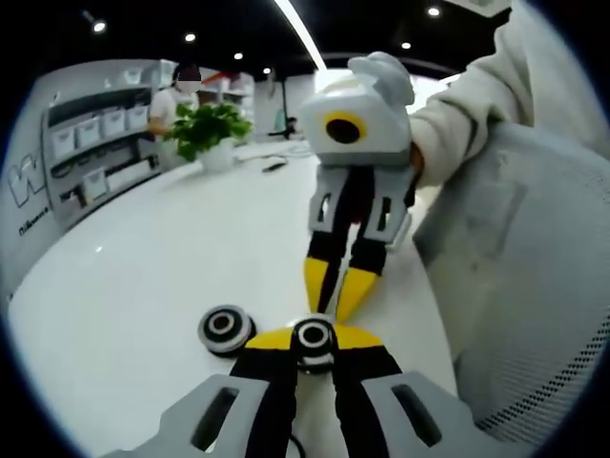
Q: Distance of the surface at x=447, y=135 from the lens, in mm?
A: 171 mm
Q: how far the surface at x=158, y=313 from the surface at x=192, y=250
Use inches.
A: 4.4 in
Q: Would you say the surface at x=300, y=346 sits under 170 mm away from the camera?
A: yep
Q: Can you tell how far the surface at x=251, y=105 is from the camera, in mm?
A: 3760 mm
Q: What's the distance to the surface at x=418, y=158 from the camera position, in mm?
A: 168 mm
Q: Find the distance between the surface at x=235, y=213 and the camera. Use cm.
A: 34.0 cm
